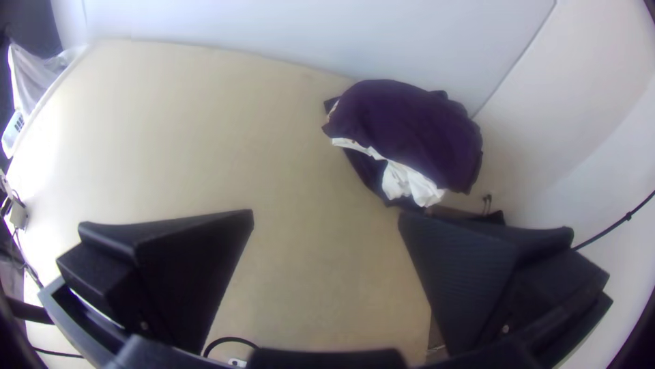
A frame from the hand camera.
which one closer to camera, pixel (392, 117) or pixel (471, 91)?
Pixel (392, 117).
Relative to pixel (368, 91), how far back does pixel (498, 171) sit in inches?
23.6 in.
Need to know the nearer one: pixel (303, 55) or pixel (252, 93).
Pixel (252, 93).
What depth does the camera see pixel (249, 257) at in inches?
12.3 in.
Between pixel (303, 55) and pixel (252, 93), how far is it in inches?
10.5 in.
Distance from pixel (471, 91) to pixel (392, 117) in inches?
21.1 in.
